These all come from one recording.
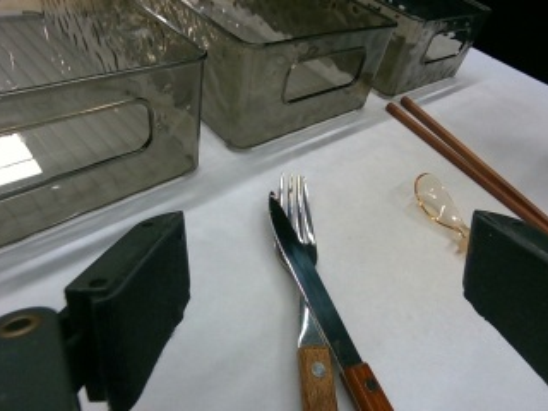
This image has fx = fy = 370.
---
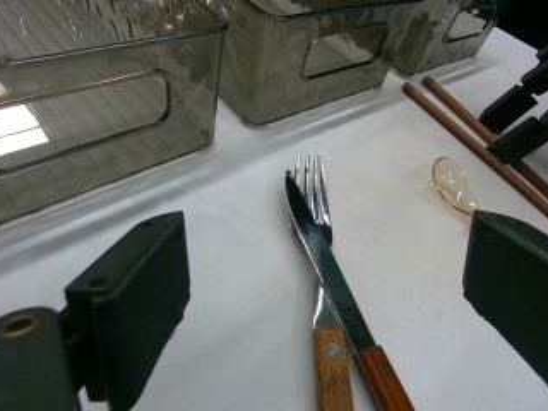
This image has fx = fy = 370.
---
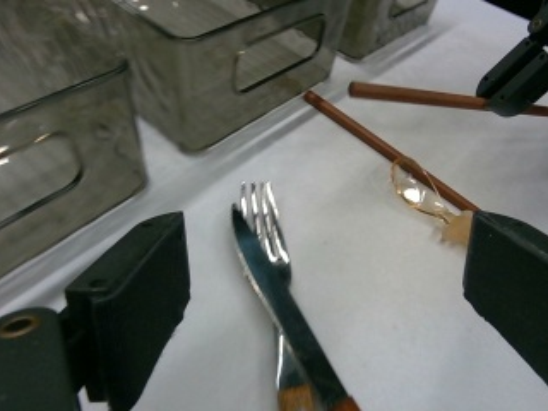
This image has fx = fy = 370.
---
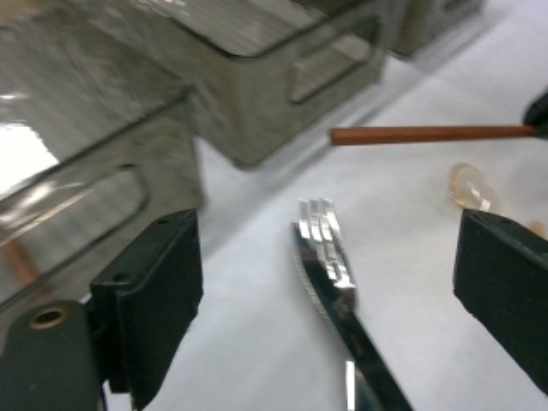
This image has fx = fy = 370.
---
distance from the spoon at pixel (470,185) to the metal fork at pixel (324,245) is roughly 108 mm
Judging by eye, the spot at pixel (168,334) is 79 mm from the camera.
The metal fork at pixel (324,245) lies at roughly 194 mm from the camera.
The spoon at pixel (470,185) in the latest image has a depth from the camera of 227 mm.
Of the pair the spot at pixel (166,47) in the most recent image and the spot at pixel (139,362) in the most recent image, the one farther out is the spot at pixel (166,47) in the most recent image.
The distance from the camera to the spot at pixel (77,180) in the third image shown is 173 mm.
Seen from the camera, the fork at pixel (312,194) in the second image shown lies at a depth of 221 mm.
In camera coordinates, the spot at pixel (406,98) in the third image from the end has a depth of 324 mm.
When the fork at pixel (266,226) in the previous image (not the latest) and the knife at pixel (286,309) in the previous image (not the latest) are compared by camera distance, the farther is the fork.
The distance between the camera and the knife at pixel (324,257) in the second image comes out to 185 mm.
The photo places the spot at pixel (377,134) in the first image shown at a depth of 312 mm.
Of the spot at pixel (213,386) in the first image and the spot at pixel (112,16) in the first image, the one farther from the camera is the spot at pixel (112,16) in the first image.
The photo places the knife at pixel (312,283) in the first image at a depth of 183 mm.
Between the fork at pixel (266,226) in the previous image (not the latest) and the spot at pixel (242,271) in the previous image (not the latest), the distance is 30 mm.
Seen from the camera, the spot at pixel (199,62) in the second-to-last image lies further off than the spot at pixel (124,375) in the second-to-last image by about 120 mm.
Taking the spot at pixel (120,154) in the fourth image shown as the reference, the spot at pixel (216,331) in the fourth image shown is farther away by 29 mm.
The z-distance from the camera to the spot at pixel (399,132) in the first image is 320 mm.
